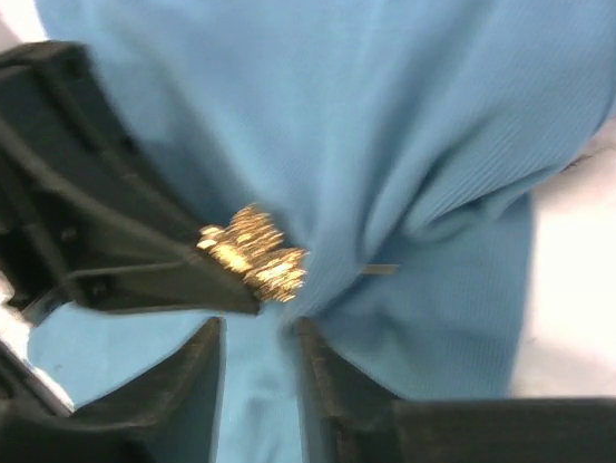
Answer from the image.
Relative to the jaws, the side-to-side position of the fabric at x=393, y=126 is 5 cm to the right.
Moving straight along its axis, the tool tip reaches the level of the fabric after 5 cm.
